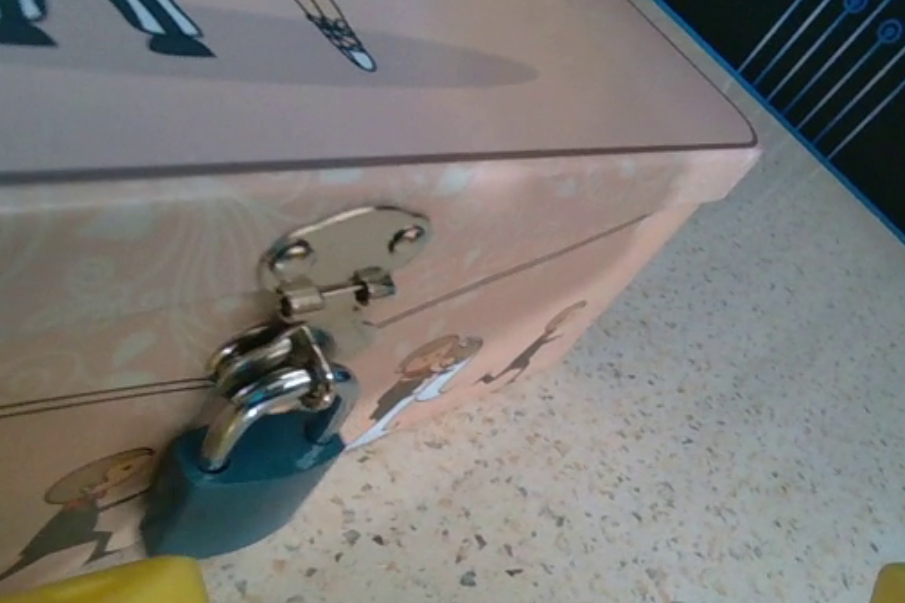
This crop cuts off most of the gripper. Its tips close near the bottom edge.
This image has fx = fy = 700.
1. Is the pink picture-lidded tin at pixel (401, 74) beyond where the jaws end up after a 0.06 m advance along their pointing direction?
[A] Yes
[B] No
B
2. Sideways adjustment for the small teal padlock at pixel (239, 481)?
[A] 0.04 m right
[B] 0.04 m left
B
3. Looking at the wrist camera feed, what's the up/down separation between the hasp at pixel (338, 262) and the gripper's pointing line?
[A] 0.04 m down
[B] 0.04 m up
B
